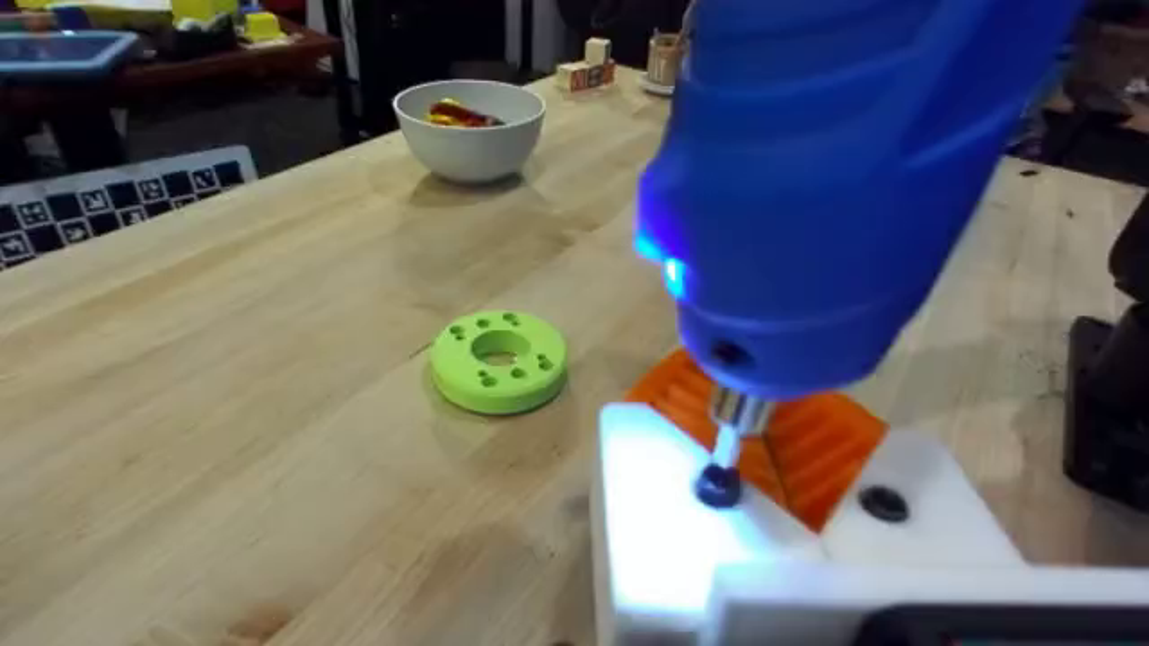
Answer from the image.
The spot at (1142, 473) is 2.1 cm above the table.
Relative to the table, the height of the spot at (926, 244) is 24.7 cm.
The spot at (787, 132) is 26.0 cm above the table.
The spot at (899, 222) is 25.1 cm above the table.
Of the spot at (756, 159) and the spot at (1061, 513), the spot at (756, 159) is higher.
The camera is 28.6 cm above the table.
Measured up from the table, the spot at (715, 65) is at 26.5 cm.
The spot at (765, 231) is 24.8 cm above the table.
